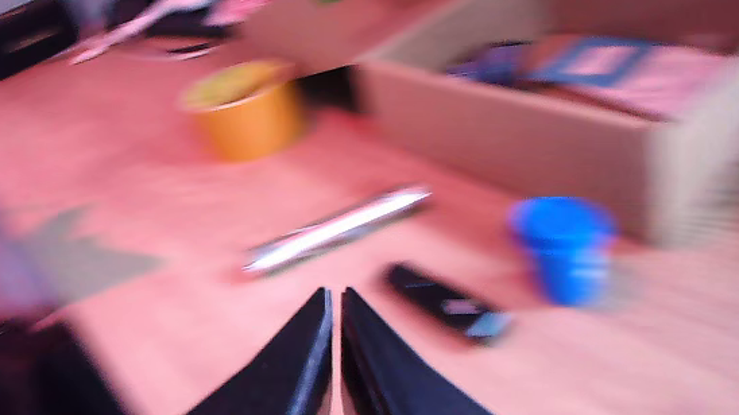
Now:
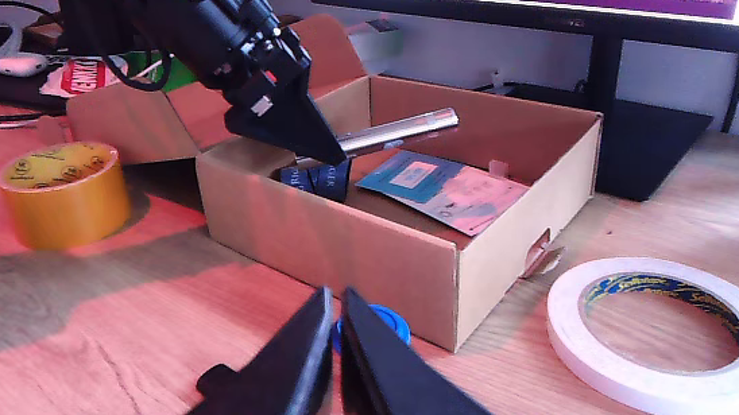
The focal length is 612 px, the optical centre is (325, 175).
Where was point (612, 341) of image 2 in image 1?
out of view
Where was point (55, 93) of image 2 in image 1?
[229, 21]
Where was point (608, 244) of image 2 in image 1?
out of view
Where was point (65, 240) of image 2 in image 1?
[250, 153]
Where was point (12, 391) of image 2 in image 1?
[220, 284]
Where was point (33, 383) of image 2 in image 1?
[236, 277]
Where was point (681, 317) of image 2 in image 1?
out of view
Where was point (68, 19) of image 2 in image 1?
out of view
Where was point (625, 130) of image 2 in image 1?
out of view
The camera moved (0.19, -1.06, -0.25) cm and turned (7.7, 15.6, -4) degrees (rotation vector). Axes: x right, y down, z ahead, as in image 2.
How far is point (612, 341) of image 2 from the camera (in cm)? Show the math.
In image 1: out of view, so can't triangulate
Estimated depth ≈ 32.9 cm
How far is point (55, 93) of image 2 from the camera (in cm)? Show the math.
In image 1: (229, 21)
Lens distortion: small
Without the rotation = (229, 21) rotated by (-7.7, -15.6, 4) degrees = (60, 85)
Disparity in y = 85 − 93 = -8 px, too small to triangulate
Estimated depth ≈ 72.8 cm
